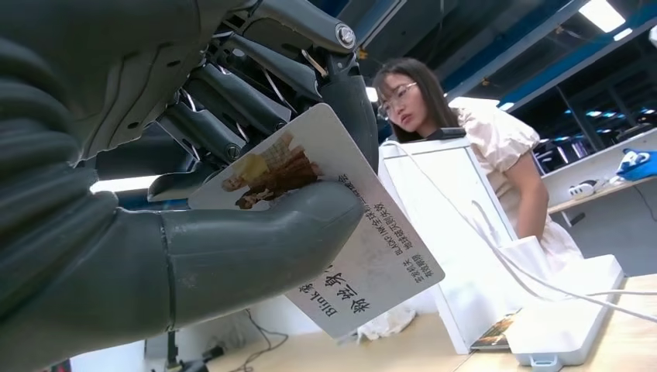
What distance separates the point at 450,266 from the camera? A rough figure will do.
about 15 in
